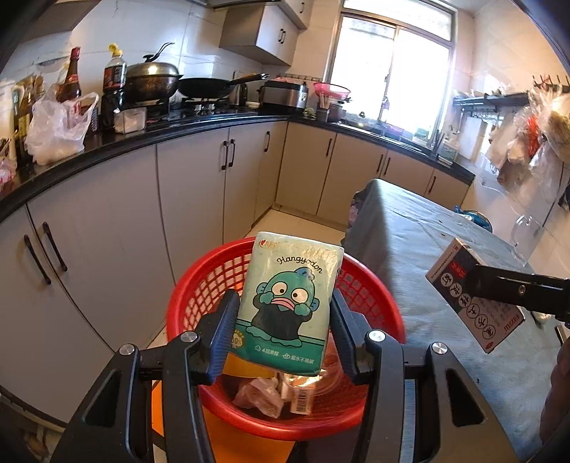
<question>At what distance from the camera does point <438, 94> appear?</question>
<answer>Estimated at 133.3cm.</answer>
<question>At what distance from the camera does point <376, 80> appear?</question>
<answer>Estimated at 151.5cm.</answer>
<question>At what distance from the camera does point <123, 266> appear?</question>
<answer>Estimated at 50.8cm.</answer>
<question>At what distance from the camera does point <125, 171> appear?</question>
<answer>Estimated at 42.5cm.</answer>
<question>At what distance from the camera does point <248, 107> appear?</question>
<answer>Estimated at 136.6cm.</answer>
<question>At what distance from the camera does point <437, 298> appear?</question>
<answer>Estimated at 21.3cm.</answer>
